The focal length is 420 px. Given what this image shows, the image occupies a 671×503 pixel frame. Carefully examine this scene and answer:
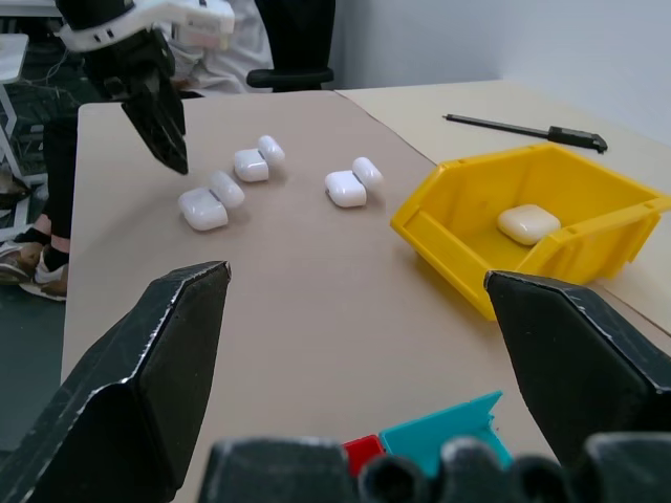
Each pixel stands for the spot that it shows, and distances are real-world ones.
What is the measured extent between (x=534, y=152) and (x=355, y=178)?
16.6 cm

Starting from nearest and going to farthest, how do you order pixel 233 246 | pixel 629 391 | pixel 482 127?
pixel 629 391 < pixel 233 246 < pixel 482 127

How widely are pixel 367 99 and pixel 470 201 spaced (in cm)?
37.9

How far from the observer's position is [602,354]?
6.3 cm

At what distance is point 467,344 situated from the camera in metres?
0.276

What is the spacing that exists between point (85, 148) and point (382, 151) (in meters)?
0.356

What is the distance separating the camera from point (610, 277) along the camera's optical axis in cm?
34.0

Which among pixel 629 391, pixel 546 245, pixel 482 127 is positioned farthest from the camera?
pixel 482 127

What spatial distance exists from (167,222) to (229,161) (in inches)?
5.18

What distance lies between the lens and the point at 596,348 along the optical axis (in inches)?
2.52

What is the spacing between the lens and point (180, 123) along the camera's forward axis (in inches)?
14.43

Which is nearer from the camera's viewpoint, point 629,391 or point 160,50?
point 629,391

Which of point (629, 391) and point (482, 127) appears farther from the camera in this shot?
point (482, 127)

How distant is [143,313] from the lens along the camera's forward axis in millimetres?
66

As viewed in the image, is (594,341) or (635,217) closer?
(594,341)

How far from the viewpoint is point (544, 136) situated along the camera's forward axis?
578 millimetres

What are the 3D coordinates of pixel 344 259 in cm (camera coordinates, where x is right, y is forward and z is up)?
(1.2, 34.4, -0.8)

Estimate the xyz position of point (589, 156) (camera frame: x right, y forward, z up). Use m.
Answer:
(0.353, 0.557, 0.127)

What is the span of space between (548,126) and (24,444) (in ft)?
2.370

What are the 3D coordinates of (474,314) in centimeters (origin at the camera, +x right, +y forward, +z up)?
(10.4, 29.9, -4.7)

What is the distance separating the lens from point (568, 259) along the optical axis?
0.277m

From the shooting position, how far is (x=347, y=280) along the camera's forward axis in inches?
12.70

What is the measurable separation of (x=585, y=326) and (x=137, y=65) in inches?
13.30
